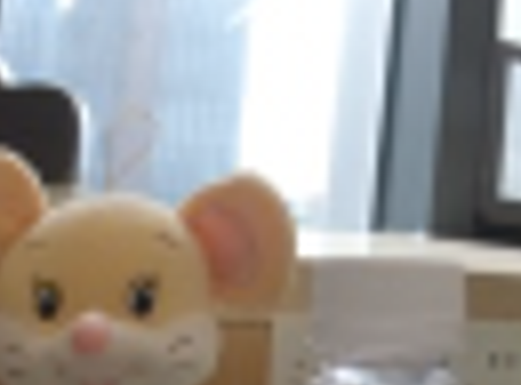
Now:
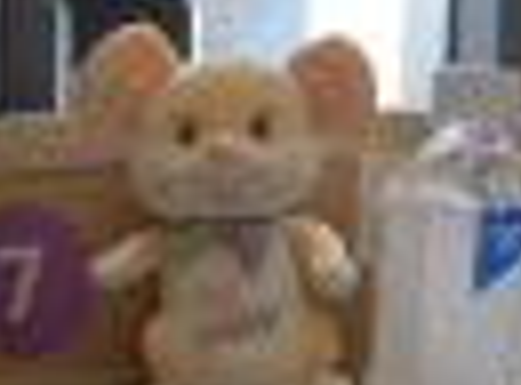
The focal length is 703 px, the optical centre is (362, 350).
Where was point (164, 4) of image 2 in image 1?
[48, 111]
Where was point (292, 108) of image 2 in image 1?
[186, 270]
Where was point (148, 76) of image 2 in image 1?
[9, 218]
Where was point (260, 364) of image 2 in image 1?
out of view
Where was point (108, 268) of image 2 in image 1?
out of view
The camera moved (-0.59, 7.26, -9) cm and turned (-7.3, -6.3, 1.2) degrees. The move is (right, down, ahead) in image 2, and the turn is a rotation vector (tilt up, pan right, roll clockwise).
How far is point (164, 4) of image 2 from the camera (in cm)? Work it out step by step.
Same point in image 1: (48, 111)
Lens distortion: too large to triangulate
Depth by eye: about 49.3 cm
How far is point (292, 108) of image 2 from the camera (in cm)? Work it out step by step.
Same point in image 1: (186, 270)
Lens distortion: too large to triangulate
Depth by eye: about 42.3 cm
